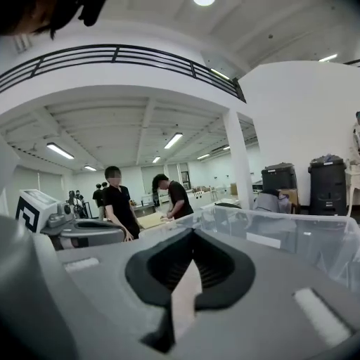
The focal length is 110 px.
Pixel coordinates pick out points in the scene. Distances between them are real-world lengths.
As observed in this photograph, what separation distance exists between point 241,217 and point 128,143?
3729 mm

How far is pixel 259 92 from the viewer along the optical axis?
1.688m

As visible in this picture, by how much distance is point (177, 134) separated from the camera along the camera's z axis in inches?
102.26

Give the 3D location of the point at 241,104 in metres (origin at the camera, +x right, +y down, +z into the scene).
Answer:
(1.422, -1.815, 1.943)

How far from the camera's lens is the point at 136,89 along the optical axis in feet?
3.554

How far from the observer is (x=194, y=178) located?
532.6 centimetres

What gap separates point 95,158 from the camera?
3.943 meters

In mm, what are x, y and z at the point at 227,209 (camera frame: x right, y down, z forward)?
(238, 154, 496)

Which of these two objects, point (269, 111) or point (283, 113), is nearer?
point (283, 113)

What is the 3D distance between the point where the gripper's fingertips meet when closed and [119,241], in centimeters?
12.0

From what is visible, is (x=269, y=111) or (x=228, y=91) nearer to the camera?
(x=269, y=111)

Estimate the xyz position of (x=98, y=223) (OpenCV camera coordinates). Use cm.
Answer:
(-15.1, 7.9, 16.6)

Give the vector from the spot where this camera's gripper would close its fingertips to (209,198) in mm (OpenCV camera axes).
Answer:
(1378, 829, 4678)

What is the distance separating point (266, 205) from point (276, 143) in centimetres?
162.7

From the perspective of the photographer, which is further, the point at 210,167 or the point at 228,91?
the point at 210,167

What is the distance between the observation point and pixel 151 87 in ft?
3.605

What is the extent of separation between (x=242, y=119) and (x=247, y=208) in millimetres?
2125

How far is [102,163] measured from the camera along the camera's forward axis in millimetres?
4878

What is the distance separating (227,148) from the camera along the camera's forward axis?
450.3 centimetres

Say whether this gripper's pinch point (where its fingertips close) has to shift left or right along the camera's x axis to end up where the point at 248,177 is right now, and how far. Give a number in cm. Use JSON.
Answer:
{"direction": "right", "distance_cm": 129.6}

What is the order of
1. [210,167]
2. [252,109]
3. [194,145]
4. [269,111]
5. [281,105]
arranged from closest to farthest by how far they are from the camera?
[281,105] → [269,111] → [252,109] → [194,145] → [210,167]

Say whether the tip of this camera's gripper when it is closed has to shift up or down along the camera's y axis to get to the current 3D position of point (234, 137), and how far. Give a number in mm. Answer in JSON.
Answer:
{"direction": "up", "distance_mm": 865}

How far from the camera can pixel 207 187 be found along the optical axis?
5318 mm

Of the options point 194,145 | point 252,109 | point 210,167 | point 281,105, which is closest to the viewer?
point 281,105

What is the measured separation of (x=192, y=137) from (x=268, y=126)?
250.2 centimetres

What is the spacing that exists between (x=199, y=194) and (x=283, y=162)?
336.9 cm

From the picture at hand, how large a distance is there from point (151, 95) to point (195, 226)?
166.6cm
